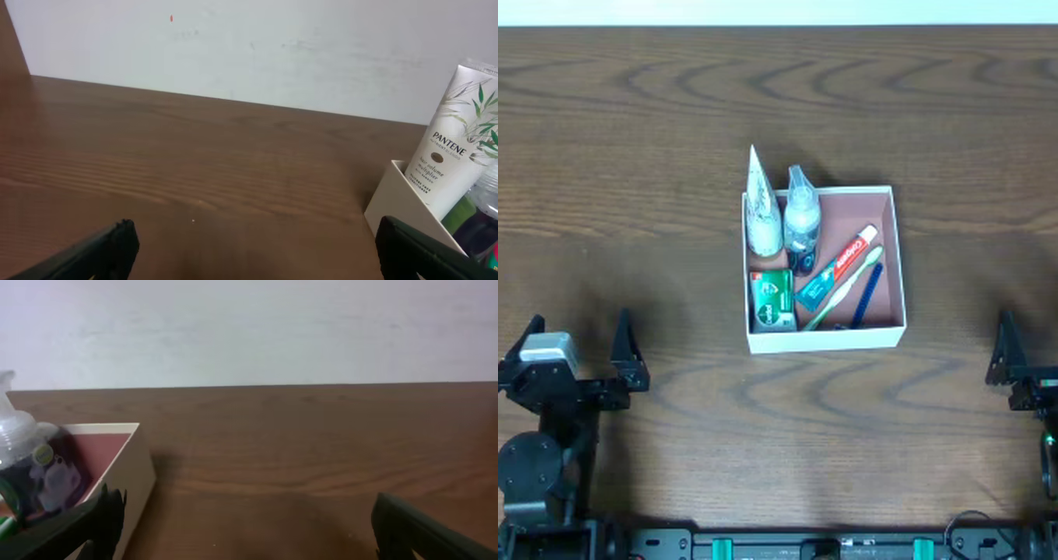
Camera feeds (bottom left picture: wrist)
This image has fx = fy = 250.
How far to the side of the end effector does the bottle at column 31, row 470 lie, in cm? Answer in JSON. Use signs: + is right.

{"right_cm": -22.6}

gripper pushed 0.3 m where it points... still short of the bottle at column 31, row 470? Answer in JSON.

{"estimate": false}

